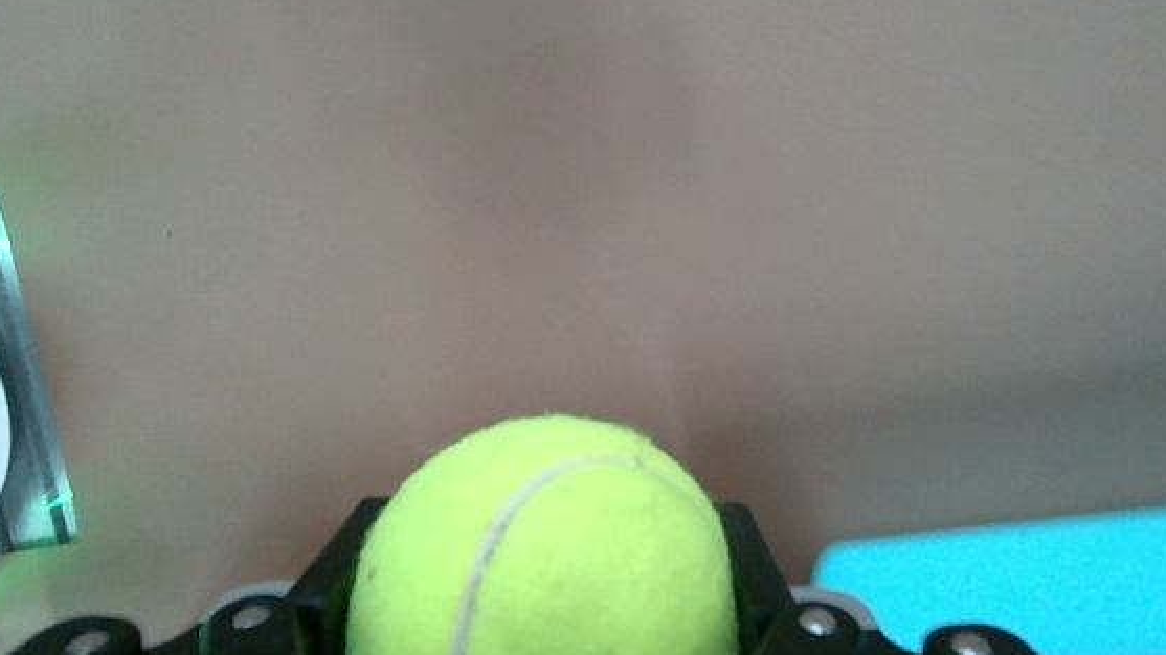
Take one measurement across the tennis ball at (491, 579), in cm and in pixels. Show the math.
Physical span ≈ 5.8 cm
Edges: (356, 579), (729, 579)
Span in pixels = 729 - 356 = 373 px
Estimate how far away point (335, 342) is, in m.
0.329
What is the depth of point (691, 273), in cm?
28.9
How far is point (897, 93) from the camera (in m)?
0.263
